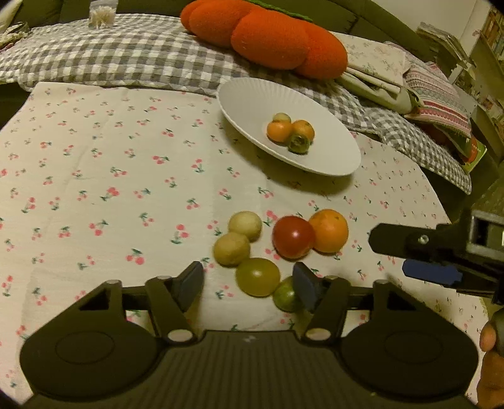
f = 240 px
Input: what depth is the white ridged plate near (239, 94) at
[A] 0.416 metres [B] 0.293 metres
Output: B
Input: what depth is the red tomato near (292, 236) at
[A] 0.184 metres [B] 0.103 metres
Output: A
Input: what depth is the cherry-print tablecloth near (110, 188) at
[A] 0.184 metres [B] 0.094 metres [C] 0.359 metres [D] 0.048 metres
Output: A
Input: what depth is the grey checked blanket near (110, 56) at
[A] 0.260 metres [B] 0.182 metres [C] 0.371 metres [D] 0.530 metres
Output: A
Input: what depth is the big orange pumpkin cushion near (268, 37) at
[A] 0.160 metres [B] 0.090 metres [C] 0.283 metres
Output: C
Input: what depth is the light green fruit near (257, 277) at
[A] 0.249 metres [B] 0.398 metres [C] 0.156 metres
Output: C
